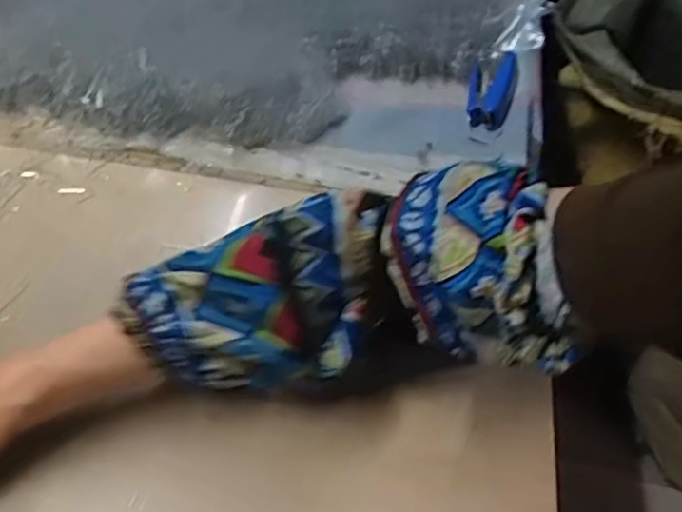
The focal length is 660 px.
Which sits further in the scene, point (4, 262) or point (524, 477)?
point (4, 262)

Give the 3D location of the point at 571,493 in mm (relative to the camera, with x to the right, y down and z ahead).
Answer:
(394, 407, 1131)

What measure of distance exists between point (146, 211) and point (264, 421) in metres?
0.201

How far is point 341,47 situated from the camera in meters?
0.628

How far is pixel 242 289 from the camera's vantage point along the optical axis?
0.323m

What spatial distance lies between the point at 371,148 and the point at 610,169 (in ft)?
1.484

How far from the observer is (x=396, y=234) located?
32.5cm

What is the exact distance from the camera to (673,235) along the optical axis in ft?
0.986

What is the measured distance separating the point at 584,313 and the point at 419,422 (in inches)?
4.68

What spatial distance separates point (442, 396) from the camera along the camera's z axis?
403mm

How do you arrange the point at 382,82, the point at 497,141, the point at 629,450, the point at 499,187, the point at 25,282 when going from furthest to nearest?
1. the point at 629,450
2. the point at 382,82
3. the point at 497,141
4. the point at 25,282
5. the point at 499,187

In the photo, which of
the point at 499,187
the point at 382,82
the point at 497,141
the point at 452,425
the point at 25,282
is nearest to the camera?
the point at 499,187

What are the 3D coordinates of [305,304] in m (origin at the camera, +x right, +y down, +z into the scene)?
(-0.018, 0.024, 0.336)

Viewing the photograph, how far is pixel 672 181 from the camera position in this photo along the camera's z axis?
0.279m

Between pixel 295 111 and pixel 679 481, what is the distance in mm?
894

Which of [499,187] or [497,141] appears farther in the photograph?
[497,141]

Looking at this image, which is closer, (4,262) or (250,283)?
(250,283)

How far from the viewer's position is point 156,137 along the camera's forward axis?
0.547 metres

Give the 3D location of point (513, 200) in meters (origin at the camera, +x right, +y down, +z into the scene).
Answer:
(0.079, -0.026, 0.302)

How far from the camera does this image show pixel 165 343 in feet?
1.104

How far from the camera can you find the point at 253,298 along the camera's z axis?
0.323m

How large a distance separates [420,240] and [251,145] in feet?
0.880

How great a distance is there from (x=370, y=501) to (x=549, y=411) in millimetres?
117
